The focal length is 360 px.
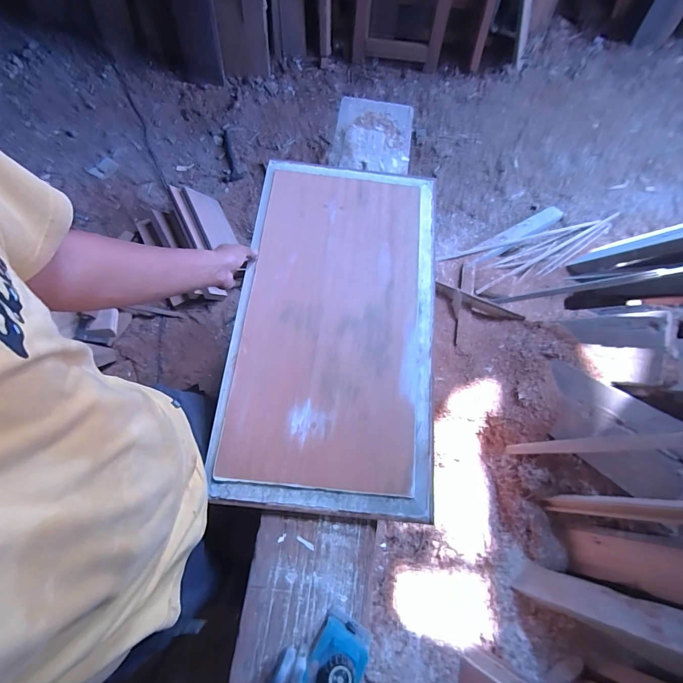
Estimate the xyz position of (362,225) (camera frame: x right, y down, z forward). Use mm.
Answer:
(46, -257, 790)

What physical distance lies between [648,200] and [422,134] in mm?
1089

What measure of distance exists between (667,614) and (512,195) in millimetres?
1575

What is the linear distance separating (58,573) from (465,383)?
3.511ft

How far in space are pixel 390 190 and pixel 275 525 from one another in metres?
0.745

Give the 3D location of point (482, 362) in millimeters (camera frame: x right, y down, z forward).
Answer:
(451, 67, 1147)

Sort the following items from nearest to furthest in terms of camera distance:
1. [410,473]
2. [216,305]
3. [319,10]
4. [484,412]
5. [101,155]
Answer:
[410,473] → [484,412] → [216,305] → [101,155] → [319,10]

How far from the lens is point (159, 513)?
0.350 metres

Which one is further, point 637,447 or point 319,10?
point 319,10

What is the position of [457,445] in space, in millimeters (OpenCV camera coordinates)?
(350, 313, 1079)

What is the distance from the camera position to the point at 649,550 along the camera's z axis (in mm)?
764

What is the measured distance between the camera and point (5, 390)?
0.195 metres

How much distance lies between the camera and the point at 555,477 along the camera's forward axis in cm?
93.6

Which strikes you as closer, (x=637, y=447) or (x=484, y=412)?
(x=637, y=447)

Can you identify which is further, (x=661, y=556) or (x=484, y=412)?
(x=484, y=412)

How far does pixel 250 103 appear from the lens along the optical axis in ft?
6.182

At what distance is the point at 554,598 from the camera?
2.723 feet

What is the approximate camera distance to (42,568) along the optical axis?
0.213m

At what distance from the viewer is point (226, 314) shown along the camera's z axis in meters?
1.477

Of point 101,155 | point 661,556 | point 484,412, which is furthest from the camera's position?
point 101,155

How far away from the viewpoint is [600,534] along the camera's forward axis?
84.7cm

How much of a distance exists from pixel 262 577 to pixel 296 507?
11.9 cm

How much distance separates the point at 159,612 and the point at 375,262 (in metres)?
0.666
